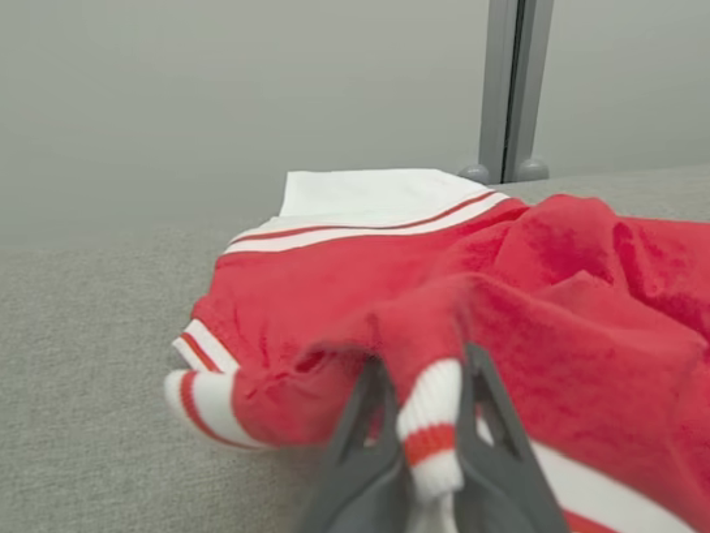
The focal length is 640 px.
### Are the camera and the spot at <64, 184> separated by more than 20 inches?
Yes

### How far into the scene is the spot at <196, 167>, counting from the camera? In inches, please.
26.1 inches

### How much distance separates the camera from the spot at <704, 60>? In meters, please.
0.666 meters

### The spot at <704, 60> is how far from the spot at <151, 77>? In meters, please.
0.560 meters

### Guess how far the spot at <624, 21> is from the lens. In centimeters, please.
63.6 centimeters

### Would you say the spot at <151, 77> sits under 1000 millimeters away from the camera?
Yes

